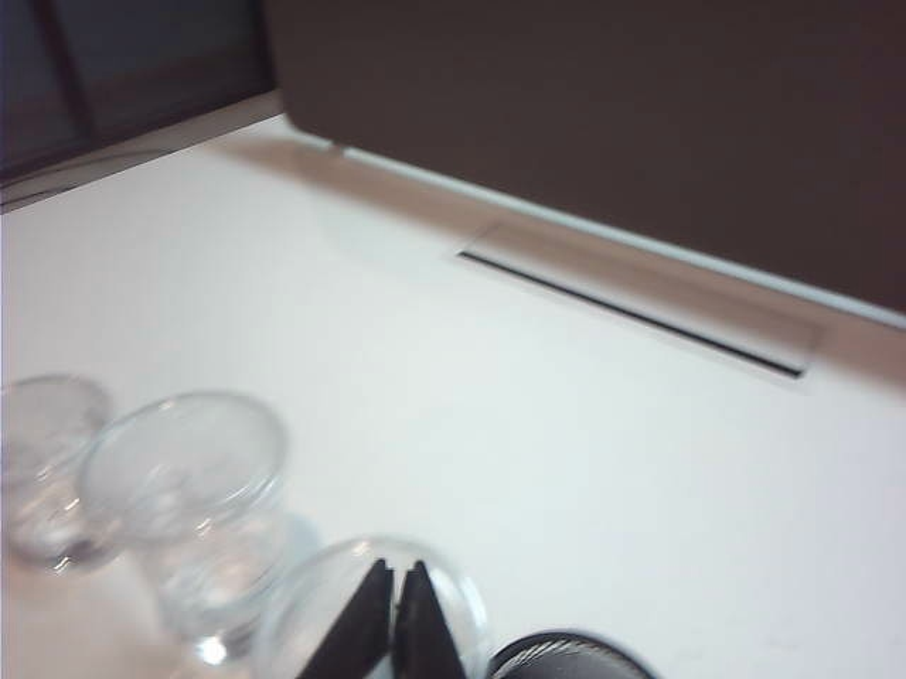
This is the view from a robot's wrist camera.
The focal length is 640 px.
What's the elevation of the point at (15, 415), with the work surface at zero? Roughly 10.1 centimeters.
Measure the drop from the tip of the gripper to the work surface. Roughly 29.0 centimeters.
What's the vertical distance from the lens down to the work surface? Roughly 37.7 centimeters.
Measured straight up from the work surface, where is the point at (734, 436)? Roughly 0.0 centimeters.
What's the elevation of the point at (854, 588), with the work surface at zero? Roughly 0.0 centimeters.
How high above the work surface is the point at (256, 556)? Roughly 9.9 centimeters.
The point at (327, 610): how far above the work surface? Roughly 12.3 centimeters.
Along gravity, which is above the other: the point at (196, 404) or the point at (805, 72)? The point at (805, 72).
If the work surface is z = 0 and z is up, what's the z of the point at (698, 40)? Roughly 24.1 centimeters.
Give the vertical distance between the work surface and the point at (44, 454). Roughly 10.3 centimeters.
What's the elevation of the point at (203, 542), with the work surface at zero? Roughly 13.7 centimeters.
